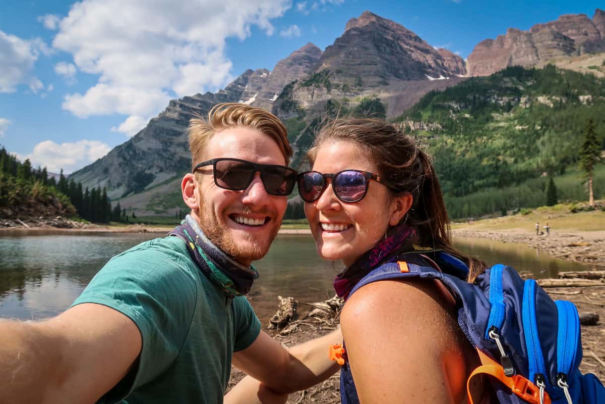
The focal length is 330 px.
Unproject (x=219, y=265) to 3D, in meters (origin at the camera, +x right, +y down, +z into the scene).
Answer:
(-0.55, 0.42, 2.19)

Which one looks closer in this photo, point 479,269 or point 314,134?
point 479,269

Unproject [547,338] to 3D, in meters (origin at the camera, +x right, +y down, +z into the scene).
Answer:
(1.05, 0.59, 1.44)

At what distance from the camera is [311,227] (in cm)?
256

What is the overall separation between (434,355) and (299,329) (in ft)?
21.0

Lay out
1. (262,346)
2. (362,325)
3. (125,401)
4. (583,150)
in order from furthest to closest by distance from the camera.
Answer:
(583,150)
(262,346)
(125,401)
(362,325)

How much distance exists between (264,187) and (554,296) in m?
9.62

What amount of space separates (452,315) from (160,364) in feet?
4.55

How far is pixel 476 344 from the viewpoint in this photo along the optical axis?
4.62 ft

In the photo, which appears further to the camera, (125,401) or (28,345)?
(125,401)

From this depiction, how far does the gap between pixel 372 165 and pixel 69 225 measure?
301ft

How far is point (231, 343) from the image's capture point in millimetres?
2480

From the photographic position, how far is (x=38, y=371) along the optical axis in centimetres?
102

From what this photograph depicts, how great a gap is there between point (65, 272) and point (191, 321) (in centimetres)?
2278

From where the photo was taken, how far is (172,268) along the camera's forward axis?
70.3 inches

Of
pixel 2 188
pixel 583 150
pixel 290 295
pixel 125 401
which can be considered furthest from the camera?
pixel 2 188

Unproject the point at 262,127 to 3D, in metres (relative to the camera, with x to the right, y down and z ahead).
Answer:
(-0.34, -0.63, 2.83)

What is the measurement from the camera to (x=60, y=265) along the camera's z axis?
22781mm

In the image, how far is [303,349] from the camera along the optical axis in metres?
3.24

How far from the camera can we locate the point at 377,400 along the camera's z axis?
4.39 ft

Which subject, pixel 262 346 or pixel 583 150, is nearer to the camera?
pixel 262 346

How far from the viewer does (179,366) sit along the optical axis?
1.80 meters

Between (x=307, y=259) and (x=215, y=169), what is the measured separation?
79.4 ft
